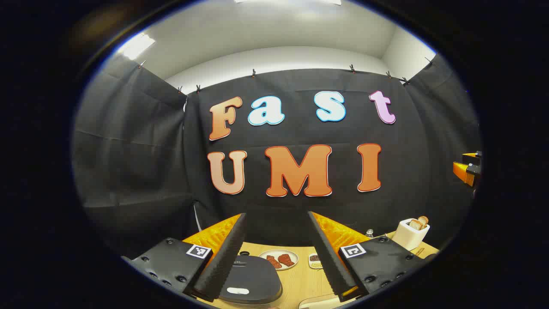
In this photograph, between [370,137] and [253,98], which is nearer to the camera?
[370,137]

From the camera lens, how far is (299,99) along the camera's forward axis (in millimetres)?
771

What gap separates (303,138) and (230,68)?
1110 millimetres

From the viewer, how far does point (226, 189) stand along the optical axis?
31.20 inches

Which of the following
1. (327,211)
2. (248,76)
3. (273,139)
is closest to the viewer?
(327,211)

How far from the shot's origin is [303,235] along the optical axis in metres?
0.652

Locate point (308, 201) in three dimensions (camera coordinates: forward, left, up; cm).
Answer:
(66.1, -17.8, -26.7)

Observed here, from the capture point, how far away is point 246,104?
85.7 centimetres

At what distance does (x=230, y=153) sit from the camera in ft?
2.670

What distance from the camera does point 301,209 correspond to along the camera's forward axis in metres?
0.666

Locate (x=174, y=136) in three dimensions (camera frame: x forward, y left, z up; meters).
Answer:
(0.871, 0.793, 0.181)

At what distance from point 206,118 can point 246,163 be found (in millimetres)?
542

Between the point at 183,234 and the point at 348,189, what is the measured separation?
3.962 feet

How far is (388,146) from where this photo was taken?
60.3 centimetres

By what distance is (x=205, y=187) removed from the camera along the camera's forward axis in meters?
0.933

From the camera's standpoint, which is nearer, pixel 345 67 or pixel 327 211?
pixel 327 211

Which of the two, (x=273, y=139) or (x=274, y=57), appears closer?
(x=273, y=139)

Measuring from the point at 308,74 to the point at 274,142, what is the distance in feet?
2.039

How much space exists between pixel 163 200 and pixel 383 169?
4.535 ft

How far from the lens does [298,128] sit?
73.9 cm

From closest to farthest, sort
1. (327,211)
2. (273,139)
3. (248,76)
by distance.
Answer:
(327,211), (273,139), (248,76)

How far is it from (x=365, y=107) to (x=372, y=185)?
1.755ft

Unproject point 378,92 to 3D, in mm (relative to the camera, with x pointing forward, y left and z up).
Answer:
(649, -735, 513)
